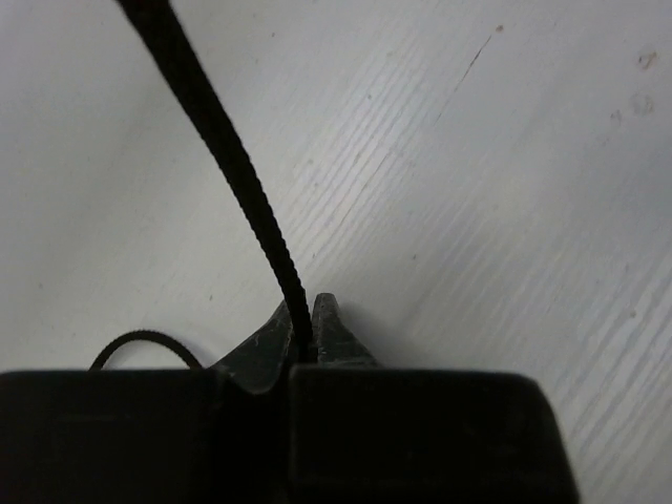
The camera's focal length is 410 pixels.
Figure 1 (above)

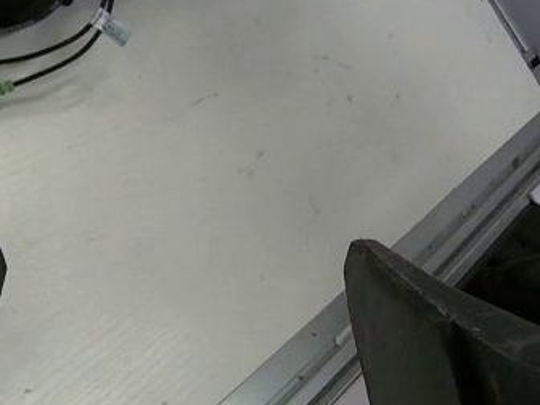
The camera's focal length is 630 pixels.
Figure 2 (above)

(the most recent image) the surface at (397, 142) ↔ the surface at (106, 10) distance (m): 0.253
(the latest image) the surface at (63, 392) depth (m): 0.309
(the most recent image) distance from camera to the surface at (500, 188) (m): 0.558
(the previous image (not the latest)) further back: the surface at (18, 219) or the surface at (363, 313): surface at (18, 219)
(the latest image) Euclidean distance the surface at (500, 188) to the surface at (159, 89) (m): 0.318
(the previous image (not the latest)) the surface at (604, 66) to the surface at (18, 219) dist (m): 0.291
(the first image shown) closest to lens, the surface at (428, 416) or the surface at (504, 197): surface at (428, 416)
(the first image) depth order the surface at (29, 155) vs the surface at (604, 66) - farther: surface at (29, 155)
